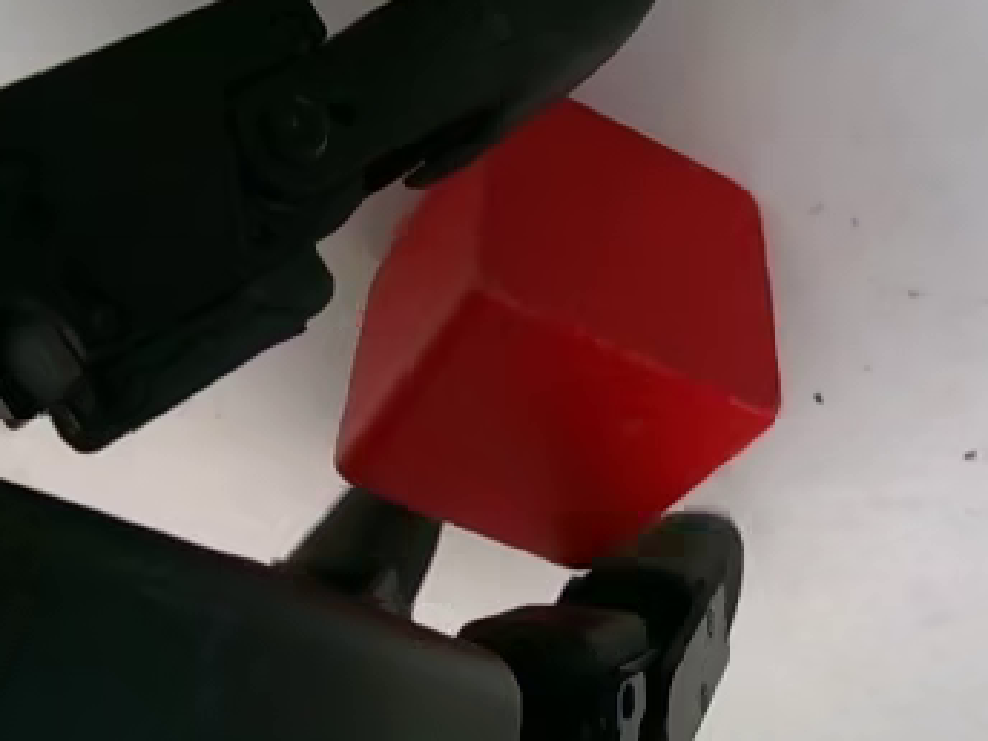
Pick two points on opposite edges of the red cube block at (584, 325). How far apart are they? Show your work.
Real span ≈ 6.4 cm
Endpoints: (488, 538), (665, 148)
Span in pixels = √((665 - 488)² + (538 - 148)²) = 428 px
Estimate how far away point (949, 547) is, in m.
0.243
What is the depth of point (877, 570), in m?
0.253
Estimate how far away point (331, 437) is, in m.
0.241
